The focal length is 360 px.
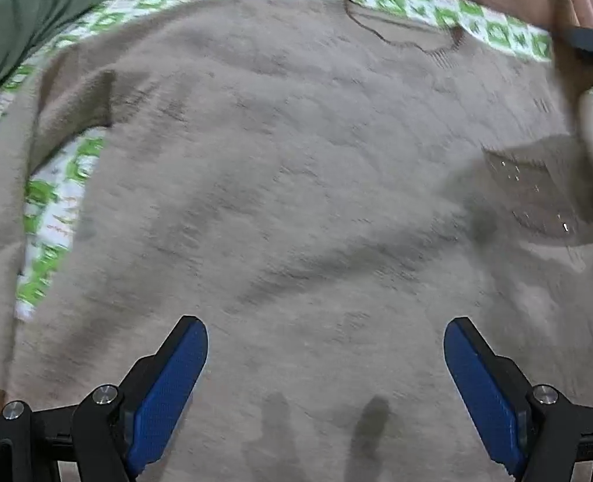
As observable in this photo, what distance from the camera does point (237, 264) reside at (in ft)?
0.620

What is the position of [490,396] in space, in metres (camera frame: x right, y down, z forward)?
(0.048, 0.040, 0.075)

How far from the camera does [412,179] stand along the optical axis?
9.12 inches

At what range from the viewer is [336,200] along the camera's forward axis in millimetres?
216

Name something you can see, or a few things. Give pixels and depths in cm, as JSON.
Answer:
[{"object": "beige knitted sweater", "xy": [310, 194], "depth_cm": 21.7}, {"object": "green-and-white checked sheet", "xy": [59, 206], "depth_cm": 20.3}]

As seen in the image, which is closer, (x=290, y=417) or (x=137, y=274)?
(x=290, y=417)

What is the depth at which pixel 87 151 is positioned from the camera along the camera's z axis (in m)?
0.229

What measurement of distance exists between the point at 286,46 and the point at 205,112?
108mm

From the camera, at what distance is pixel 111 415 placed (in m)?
0.069

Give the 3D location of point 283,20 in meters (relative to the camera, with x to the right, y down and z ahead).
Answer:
(-0.017, -0.214, 0.303)

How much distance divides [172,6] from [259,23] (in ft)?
0.320

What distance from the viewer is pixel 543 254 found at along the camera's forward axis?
0.703ft

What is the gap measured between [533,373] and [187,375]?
188mm

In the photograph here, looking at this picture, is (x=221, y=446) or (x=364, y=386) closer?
(x=221, y=446)

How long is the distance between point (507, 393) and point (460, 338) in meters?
0.031

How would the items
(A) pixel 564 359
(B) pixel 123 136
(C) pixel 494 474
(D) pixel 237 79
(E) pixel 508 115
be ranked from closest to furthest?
(C) pixel 494 474
(A) pixel 564 359
(B) pixel 123 136
(D) pixel 237 79
(E) pixel 508 115

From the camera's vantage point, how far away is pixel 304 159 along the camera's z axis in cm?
23.1

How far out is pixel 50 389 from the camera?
5.25 inches
